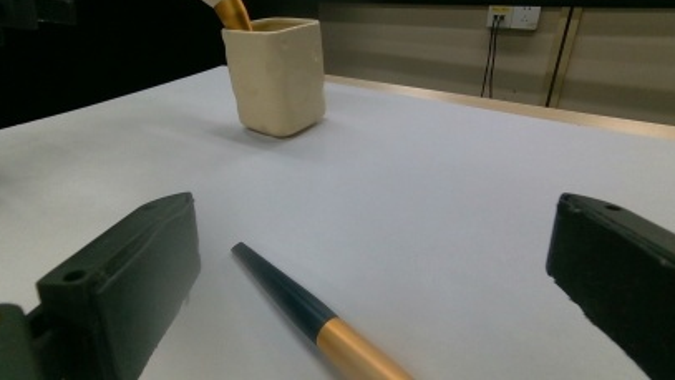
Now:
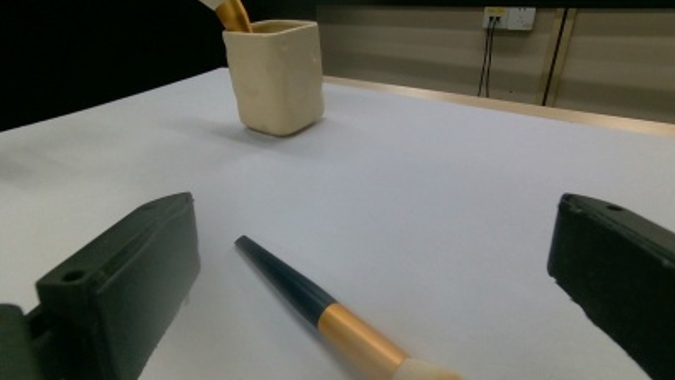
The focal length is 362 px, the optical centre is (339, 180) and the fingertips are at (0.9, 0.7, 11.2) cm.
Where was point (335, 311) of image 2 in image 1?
[335, 326]
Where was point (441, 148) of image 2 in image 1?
[445, 151]
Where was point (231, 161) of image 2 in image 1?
[230, 162]
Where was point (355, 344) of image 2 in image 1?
[355, 363]
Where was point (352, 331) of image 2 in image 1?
[352, 348]
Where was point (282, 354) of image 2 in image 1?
[278, 370]
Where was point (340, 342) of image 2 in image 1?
[339, 360]
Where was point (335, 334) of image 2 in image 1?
[335, 351]
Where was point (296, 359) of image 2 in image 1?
[292, 375]
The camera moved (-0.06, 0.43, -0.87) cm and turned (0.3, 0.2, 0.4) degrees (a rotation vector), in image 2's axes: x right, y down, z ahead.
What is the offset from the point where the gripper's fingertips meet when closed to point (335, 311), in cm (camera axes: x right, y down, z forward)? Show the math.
Same point in image 1: (335, 326)
Lens distortion: small
Corrected for the turn = (335, 326) rotated by (-0.3, -0.2, -0.4) degrees = (335, 328)
Disparity in y = 328 - 311 = 17 px
Pixels from centre = 328 - 180 = 148 px
Depth = (focal length × move down - pixels from centre × move ahead) / disparity = (362 × 0.43 - 148 × (-0.87)) / 17 = (155.66 - (-128.76)) / 17 = 284.42 / 17 = 16.7 cm
Right of the camera = (x - centre x) × depth / focal length = (335 - 339) × 16.7 / 362 = -0.2 cm
Down from the camera = (y - centre y) × depth / focal length = (311 - 180) × 16.7 / 362 = 6.0 cm
From the fingertips = (right, down, depth) - fingertips = (-0.2, 6.0, 16.7) - (0.9, 0.7, 11.2) = (-1.1, 5.3, 5.5) cm
Is that point where the fingertips would close? no
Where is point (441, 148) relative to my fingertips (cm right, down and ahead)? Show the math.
Same point in image 1: (445, 151)
Lens distortion: small
Corrected for the turn = (445, 151) rotated by (-0.3, -0.2, -0.4) degrees = (443, 152)
Disparity in y = 152 - 148 = 4 px, too small to triangulate
Depth ≈ 35.1 cm
Right of the camera = (x - centre x) × depth / focal length = (441 - 339) × 35.1 / 362 = 9.9 cm
Down from the camera = (y - centre y) × depth / focal length = (148 - 180) × 35.1 / 362 = -3.1 cm
From the fingertips = (right, down, depth) - fingertips = (9.9, -3.1, 35.1) - (0.9, 0.7, 11.2) = (9.0, -3.8, 23.9) cm
Is that point where the fingertips would close? no
